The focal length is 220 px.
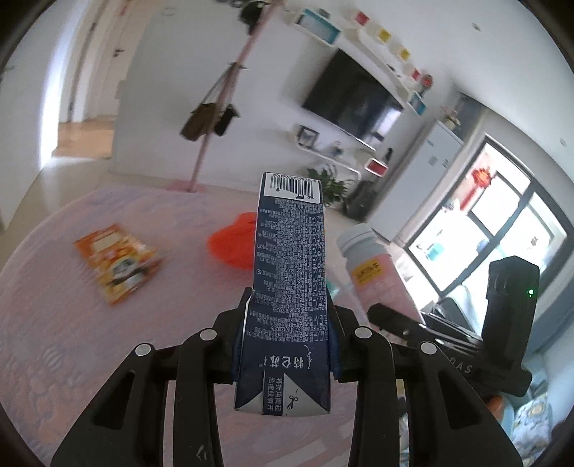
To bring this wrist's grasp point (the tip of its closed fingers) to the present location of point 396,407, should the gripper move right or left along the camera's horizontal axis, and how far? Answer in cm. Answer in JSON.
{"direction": "right", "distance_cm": 3.0}

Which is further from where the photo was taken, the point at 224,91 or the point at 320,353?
the point at 224,91

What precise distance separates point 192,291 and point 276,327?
189mm

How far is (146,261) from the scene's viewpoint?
0.230 meters

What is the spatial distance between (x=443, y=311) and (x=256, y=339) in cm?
164.4

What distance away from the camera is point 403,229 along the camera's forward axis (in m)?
2.809

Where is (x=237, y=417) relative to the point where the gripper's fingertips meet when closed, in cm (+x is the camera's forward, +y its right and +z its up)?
(2.8, -4.8, -14.0)

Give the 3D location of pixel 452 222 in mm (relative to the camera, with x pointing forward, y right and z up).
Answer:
(3375, 3206, 303)

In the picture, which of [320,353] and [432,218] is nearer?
[320,353]

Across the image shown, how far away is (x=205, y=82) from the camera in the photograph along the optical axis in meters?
1.172

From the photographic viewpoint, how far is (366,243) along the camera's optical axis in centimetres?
20.7

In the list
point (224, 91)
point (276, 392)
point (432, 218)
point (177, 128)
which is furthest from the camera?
point (432, 218)

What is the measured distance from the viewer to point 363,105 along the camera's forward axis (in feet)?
5.632

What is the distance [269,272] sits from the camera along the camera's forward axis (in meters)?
0.104

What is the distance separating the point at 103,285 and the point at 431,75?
10.279ft

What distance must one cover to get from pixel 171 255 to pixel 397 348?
275 mm

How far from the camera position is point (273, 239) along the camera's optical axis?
0.113 metres

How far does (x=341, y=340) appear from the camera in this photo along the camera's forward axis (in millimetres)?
76

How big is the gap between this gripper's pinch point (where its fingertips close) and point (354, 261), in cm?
10.3

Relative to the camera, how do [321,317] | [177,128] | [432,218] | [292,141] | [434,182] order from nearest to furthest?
[321,317]
[177,128]
[292,141]
[434,182]
[432,218]

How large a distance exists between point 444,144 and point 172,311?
115.81 inches

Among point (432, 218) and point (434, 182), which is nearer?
point (434, 182)

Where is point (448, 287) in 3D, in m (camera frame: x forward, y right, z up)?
(2.395, 2.232, -0.675)

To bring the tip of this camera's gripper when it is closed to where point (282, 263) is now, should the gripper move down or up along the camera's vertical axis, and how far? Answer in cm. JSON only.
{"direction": "up", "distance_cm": 2.3}

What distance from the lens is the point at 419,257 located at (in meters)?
3.027

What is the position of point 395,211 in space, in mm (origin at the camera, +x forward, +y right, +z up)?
(2562, 1389, 341)

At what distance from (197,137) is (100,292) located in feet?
4.219
